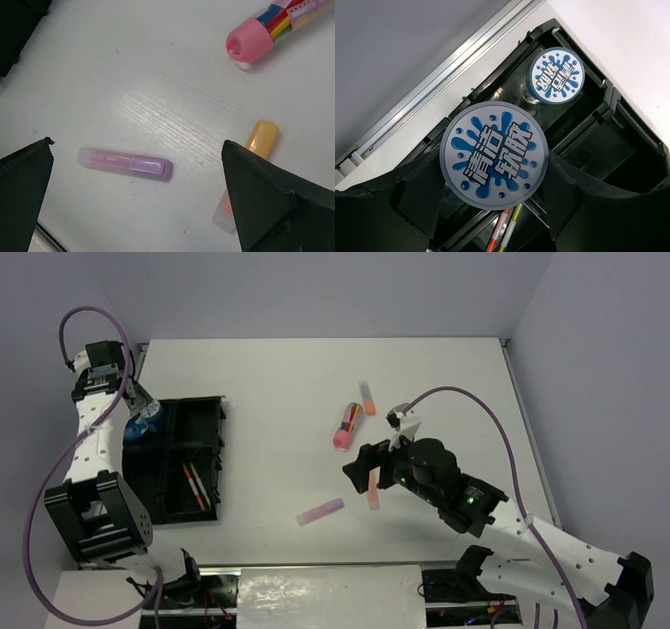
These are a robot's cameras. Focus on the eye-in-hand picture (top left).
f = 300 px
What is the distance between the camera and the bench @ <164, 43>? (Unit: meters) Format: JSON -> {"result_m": 0.384}
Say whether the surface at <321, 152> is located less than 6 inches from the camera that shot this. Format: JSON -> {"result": false}
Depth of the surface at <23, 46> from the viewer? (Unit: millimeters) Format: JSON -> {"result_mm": 447}
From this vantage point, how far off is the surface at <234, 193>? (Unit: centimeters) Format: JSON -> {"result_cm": 13.3}
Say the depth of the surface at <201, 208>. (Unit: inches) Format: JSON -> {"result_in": 12.7}
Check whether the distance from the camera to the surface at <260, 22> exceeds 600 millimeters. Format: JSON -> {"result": false}
